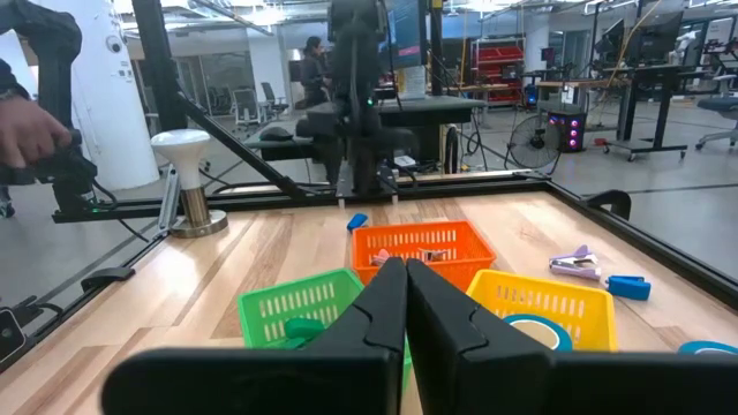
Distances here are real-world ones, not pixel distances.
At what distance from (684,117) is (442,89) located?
4.65m

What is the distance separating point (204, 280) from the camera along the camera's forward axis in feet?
1.64

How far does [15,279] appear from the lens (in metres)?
2.10

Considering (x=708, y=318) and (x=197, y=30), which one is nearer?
(x=708, y=318)

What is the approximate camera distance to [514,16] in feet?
13.02

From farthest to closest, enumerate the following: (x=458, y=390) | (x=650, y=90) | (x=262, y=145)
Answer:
(x=650, y=90)
(x=262, y=145)
(x=458, y=390)

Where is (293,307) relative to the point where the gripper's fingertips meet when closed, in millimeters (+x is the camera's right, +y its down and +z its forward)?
(-86, 78, 260)

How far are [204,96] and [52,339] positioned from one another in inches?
159.63

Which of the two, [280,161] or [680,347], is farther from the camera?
[280,161]

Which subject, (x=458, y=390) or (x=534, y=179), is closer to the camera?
(x=458, y=390)

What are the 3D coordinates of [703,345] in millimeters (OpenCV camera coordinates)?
(270, 110, 300)

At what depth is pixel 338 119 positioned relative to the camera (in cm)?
50.9

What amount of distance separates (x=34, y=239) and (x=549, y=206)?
341.2 cm

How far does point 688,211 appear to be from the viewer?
2.29 metres

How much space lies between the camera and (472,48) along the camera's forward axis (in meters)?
4.06

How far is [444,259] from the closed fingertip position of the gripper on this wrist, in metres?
0.39

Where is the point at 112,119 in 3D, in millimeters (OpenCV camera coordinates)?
(-2215, -778, 3187)

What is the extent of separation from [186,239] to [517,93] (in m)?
4.17

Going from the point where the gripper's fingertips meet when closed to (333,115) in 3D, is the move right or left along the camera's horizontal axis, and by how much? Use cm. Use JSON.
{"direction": "left", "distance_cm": 5.9}

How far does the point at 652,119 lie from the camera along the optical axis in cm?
428.4

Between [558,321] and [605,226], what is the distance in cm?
31.7

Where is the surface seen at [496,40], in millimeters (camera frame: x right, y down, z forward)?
(1373, -1830, 4030)

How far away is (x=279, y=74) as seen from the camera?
4.01 m

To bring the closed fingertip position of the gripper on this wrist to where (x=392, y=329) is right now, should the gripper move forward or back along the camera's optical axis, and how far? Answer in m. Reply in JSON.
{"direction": "back", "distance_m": 0.044}

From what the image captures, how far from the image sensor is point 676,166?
125.17 inches

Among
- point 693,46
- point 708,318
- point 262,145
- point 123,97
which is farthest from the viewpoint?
point 693,46

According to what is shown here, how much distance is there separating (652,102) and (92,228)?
5.83m
